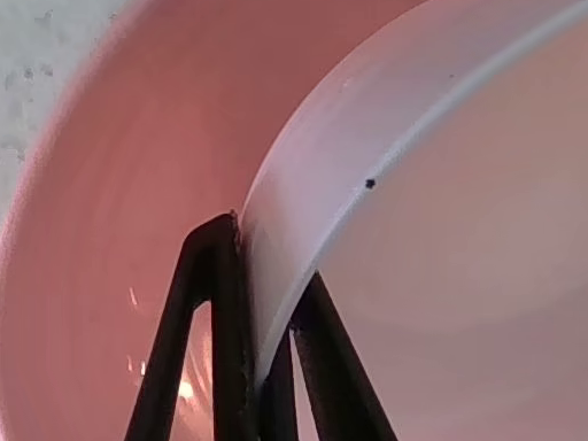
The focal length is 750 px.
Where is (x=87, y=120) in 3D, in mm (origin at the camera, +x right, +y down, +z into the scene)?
(-37, -18, 131)

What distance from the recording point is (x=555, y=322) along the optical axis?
0.564ft

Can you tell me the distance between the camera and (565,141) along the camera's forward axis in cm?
15.4

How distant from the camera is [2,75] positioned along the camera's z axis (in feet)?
0.421

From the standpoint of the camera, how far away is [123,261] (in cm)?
14.1

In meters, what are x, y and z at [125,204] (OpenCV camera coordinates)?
(-0.031, -0.003, 0.137)

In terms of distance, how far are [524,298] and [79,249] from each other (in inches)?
3.72

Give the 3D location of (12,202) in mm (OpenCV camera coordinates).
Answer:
(-53, -4, 135)

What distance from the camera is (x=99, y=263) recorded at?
139 millimetres

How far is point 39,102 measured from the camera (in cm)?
13.2

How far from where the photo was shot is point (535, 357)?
17.1cm

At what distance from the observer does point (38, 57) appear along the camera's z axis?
12.9 cm

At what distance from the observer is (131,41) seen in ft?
0.424
